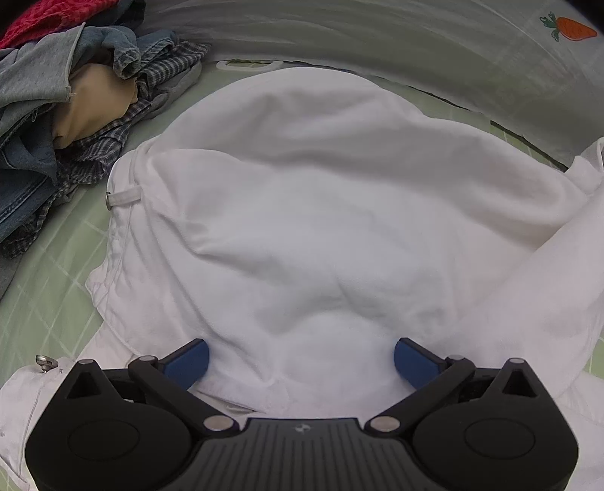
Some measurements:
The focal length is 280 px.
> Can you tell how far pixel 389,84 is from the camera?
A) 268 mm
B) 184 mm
A
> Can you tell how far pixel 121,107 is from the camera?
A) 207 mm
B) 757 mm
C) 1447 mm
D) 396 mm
A
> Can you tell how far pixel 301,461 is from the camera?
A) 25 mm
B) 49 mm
B
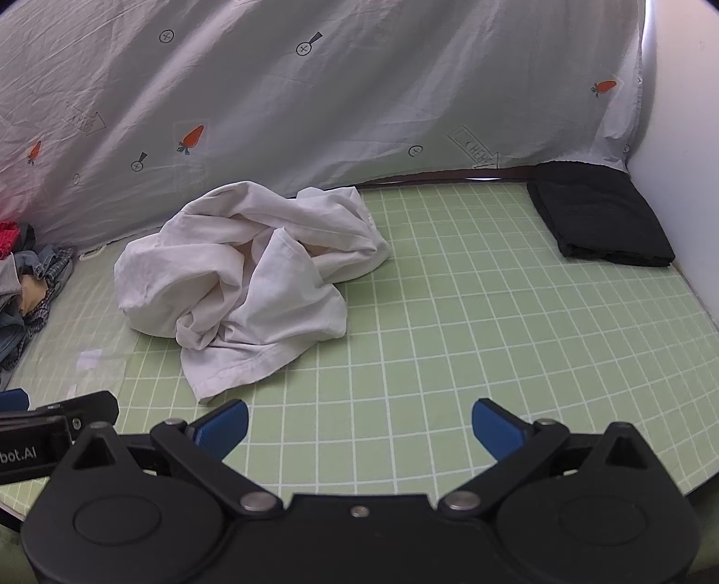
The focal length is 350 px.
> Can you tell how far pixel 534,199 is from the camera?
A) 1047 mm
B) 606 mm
B
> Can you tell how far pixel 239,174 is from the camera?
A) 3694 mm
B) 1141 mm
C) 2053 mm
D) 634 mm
D
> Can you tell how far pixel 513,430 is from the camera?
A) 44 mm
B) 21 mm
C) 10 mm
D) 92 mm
D
